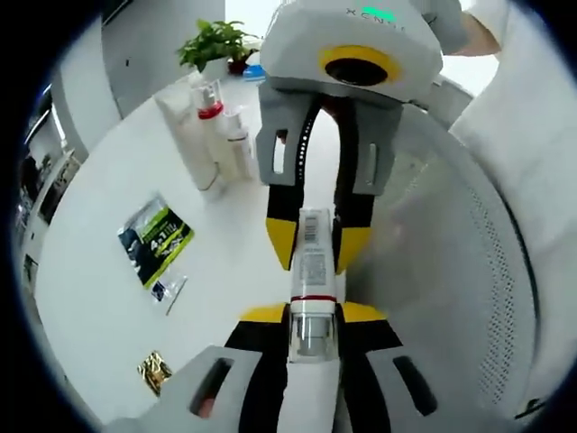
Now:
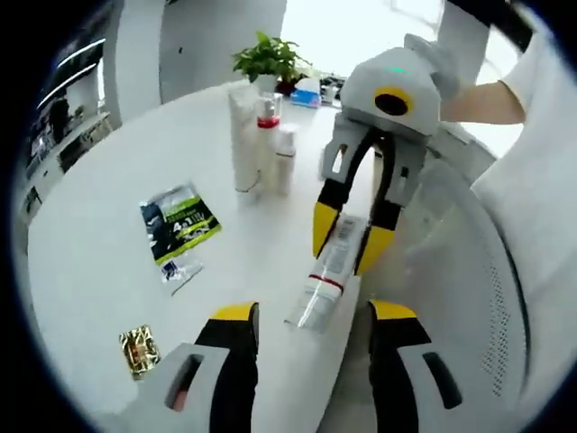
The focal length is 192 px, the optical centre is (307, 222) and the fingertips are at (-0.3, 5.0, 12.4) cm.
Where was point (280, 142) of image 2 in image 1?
[229, 128]
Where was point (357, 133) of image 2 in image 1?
[297, 107]
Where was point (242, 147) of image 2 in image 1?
[189, 146]
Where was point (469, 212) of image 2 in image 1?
[455, 165]
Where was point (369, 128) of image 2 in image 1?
[311, 97]
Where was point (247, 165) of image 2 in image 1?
[201, 162]
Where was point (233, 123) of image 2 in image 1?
[169, 125]
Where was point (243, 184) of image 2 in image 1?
[202, 182]
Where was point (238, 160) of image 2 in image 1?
[188, 160]
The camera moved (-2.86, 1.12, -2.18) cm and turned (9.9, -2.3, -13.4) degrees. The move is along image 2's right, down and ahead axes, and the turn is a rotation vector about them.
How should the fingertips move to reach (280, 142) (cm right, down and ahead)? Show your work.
Match in image 1: (229, 128)
Lens distortion: too large to triangulate
Estimated depth ≈ 26.0 cm
Right of the camera ≈ -3.9 cm
Down from the camera ≈ -11.6 cm
From the fingertips = (right, down, depth) − fingertips = (-3.9, -11.6, 26.0) − (-0.3, 5.0, 12.4) = (-3.6, -16.6, 13.6) cm
Between the fingers? no
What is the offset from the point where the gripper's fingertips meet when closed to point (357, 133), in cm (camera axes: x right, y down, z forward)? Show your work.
Match in image 1: (297, 107)
Lens distortion: too large to triangulate
Estimated depth ≈ 14.6 cm
Right of the camera ≈ 4.3 cm
Down from the camera ≈ -7.6 cm
From the fingertips = (right, down, depth) − fingertips = (4.3, -7.6, 14.6) − (-0.3, 5.0, 12.4) = (4.6, -12.6, 2.2) cm
Between the fingers? no
